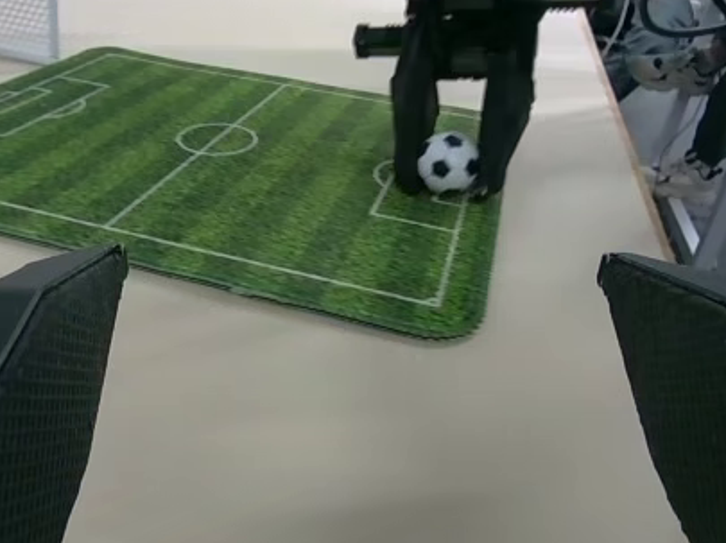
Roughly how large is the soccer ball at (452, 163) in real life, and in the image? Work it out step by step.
Real size ≈ 2.2 cm
Edges: (418, 163), (477, 163)
Size in pixels = 477 - 418 = 59 px
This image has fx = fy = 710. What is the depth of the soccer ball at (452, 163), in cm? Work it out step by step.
Depth = focal length × real size / size in pixels = 710 × 2.2 / 59 = 26.5 cm
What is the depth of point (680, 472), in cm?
8.1
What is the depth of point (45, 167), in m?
0.250
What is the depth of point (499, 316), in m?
0.195
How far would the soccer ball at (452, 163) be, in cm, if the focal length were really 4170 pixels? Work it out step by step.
Depth = focal length × real size / size in pixels = 4170 × 2.2 / 59 = 155.5 cm
